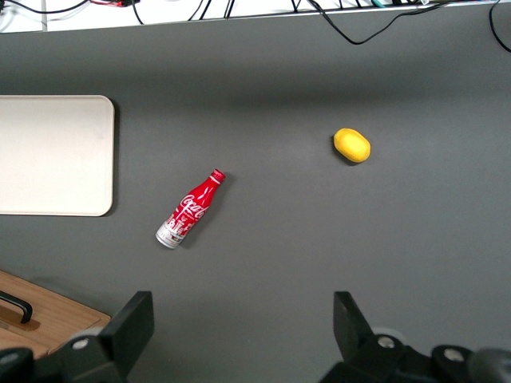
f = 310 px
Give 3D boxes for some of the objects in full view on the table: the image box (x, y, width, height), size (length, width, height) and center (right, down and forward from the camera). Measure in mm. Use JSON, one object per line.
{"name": "yellow lemon", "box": [334, 128, 36, 35], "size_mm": [80, 54, 39], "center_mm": [203, -97, 653]}
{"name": "red coca-cola bottle", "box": [156, 169, 69, 80], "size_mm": [193, 52, 42], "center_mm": [-133, 37, 661]}

